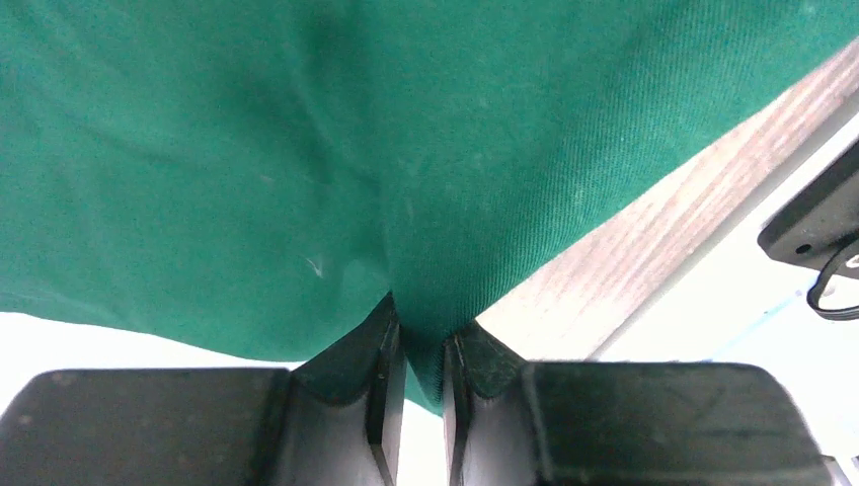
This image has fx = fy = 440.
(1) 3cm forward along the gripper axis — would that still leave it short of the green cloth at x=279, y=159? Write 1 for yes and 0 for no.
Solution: 1
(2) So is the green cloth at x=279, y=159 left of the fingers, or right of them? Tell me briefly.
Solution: To bring the tool in line with the green cloth at x=279, y=159, nudge it left.
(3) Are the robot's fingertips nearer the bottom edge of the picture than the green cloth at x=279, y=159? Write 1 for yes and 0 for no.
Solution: 1.
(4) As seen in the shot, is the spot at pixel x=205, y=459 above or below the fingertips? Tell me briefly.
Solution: The spot at pixel x=205, y=459 appears below the fingertips in the shot.
